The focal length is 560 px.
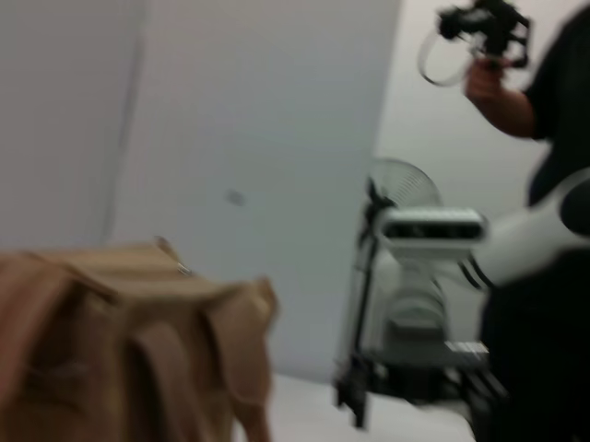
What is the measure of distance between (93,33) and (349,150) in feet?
1.416

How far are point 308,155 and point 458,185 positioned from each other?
4.444 feet

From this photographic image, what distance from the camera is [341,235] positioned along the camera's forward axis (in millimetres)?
931

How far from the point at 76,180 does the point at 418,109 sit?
1510 mm

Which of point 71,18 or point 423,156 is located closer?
point 71,18

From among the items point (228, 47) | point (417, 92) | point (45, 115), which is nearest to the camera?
point (45, 115)

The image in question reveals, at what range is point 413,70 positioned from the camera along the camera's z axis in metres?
2.081

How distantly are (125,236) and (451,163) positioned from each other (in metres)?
1.490

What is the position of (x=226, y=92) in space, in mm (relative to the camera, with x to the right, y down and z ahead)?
(-102, -214, 919)

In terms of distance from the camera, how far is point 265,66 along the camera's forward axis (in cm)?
91.4

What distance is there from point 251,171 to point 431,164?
4.433 ft

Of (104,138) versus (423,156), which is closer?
(104,138)

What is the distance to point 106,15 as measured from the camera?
0.873m

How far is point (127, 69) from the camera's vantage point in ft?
3.126

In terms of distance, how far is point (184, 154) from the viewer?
932 millimetres

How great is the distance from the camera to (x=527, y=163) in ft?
6.886

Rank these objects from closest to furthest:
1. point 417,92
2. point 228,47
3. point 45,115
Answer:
point 45,115, point 228,47, point 417,92

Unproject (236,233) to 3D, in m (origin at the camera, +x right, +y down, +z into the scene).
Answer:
(-0.088, 0.017, 0.940)

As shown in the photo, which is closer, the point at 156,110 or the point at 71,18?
the point at 71,18

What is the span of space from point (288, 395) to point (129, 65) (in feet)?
1.948

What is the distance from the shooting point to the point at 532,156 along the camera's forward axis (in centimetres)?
209.5

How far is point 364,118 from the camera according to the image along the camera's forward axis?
3.004 ft

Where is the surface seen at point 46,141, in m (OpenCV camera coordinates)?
(-0.337, -0.115, 0.790)
